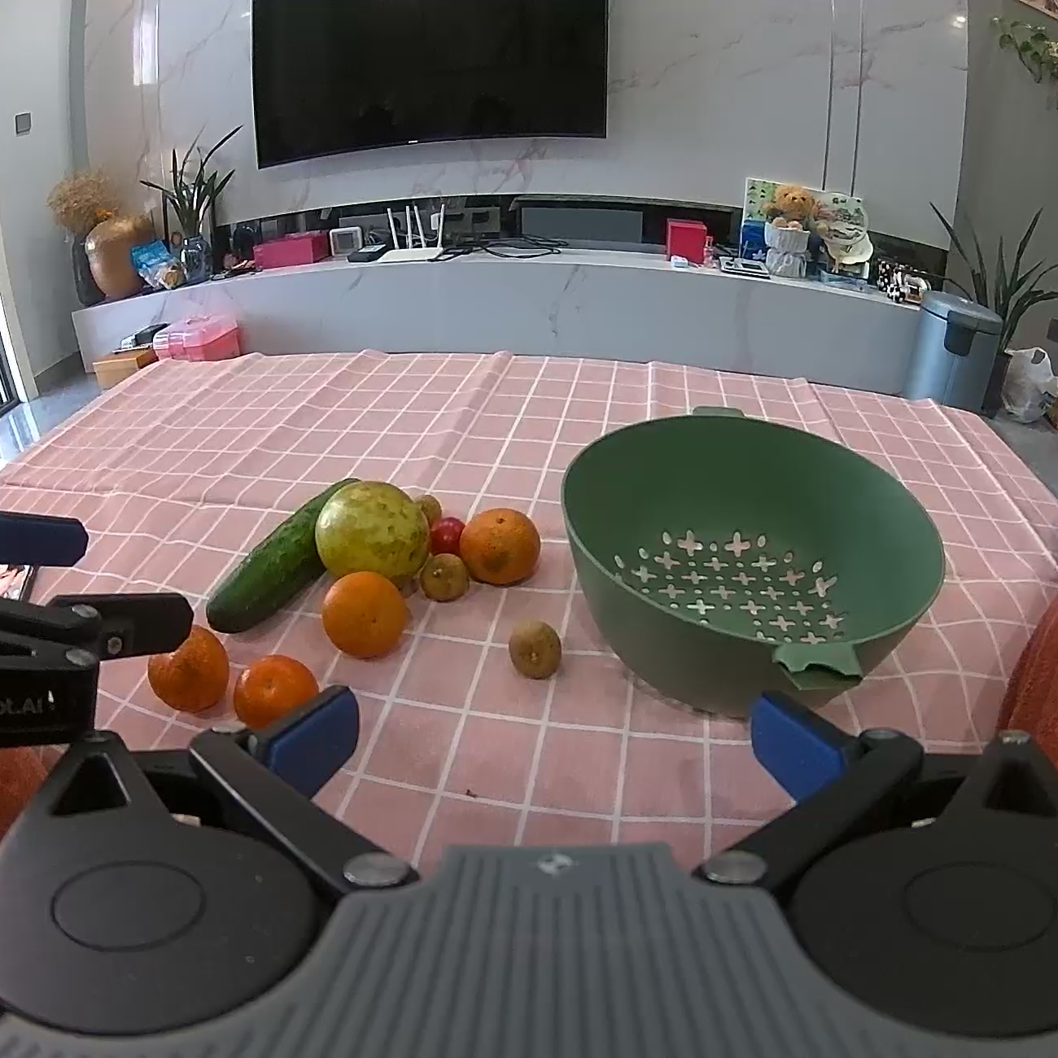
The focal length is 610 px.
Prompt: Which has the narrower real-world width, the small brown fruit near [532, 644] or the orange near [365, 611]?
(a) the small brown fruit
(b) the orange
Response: (a)

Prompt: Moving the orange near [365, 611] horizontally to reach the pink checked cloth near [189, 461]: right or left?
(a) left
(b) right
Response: (a)

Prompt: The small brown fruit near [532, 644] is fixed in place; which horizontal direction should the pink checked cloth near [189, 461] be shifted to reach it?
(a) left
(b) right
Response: (b)

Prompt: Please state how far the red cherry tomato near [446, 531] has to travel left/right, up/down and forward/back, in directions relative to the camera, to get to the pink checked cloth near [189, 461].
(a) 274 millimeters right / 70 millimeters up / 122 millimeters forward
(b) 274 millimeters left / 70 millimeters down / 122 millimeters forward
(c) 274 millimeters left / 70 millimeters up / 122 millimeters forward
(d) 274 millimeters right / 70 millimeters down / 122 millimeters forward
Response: (c)

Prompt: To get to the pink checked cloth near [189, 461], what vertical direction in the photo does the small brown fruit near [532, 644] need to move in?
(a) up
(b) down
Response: (a)

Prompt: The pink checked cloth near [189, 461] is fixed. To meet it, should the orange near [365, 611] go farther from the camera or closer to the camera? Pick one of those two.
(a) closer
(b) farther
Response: (b)

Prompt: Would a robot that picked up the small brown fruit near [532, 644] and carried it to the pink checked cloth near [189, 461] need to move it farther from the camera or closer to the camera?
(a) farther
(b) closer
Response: (a)

